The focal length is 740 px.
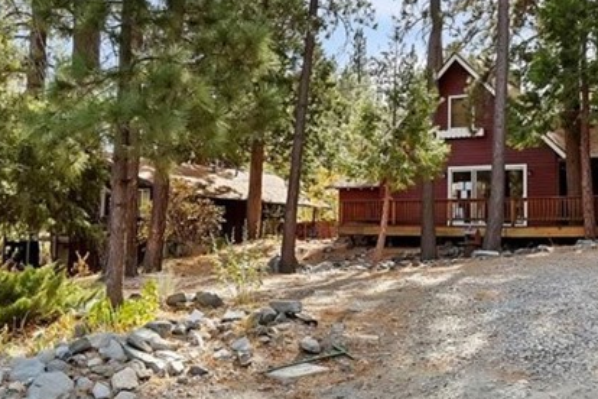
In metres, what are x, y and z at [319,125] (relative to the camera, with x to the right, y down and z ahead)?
(0.58, -1.97, 20.49)

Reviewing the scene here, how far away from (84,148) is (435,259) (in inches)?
330

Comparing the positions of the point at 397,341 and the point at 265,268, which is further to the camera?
the point at 265,268

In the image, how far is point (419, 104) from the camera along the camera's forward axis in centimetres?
1445

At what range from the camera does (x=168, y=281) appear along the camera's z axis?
8869 mm

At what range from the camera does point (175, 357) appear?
5.61 meters

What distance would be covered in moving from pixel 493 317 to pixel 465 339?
28.3 inches

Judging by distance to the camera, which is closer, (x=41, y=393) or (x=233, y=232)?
(x=41, y=393)

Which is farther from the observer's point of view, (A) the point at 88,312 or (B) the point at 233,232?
(B) the point at 233,232

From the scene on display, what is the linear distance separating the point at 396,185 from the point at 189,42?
342 inches

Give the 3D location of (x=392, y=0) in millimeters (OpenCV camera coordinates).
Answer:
(2153, -4505, 17528)

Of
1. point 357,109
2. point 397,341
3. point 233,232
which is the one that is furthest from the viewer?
point 233,232

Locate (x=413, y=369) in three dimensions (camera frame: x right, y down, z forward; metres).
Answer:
(0.86, 1.28, 5.43)

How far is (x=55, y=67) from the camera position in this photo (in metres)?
6.67

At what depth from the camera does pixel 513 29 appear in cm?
1848

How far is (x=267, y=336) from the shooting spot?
245 inches

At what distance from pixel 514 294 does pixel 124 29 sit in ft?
15.2

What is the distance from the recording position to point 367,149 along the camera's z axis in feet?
49.3

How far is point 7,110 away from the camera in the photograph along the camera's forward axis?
12376 millimetres

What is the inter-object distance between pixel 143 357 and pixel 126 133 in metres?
2.28

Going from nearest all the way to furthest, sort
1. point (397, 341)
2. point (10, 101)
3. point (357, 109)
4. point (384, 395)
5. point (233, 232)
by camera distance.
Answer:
point (384, 395)
point (397, 341)
point (10, 101)
point (357, 109)
point (233, 232)

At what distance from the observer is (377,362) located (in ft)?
18.7

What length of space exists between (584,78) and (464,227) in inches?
195
